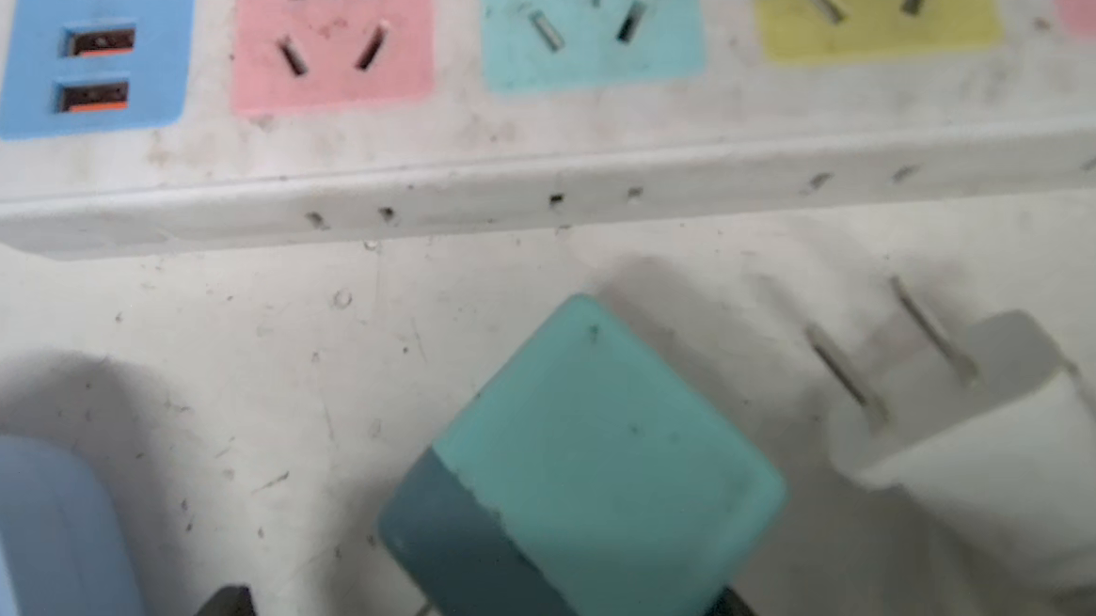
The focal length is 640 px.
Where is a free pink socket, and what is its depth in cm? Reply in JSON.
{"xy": [334, 14], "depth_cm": 10.6}
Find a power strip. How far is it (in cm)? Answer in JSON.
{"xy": [454, 169], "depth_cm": 9.8}
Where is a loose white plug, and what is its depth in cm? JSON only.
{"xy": [981, 422], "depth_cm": 8.1}
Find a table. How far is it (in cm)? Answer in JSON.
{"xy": [405, 336], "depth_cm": 12.2}
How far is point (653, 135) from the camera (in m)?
0.095
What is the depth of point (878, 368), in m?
0.111
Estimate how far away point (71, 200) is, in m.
0.104
